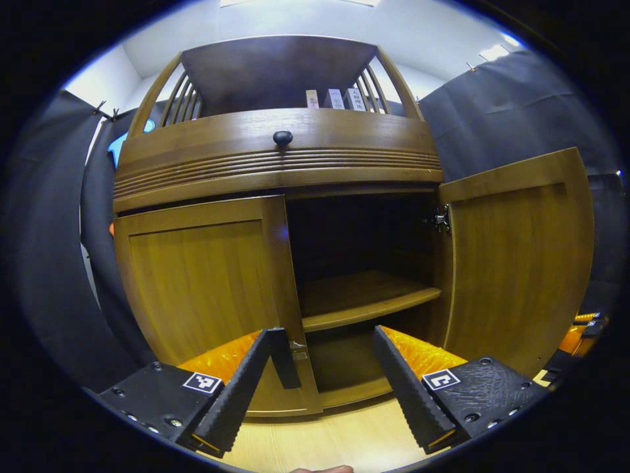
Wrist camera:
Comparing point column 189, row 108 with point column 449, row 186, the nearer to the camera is point column 449, row 186.
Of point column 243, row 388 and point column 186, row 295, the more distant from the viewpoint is point column 186, row 295.
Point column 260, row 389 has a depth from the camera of 261 millimeters.
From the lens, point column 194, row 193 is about 223 millimeters away.
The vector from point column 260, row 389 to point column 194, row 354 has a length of 133 millimeters.
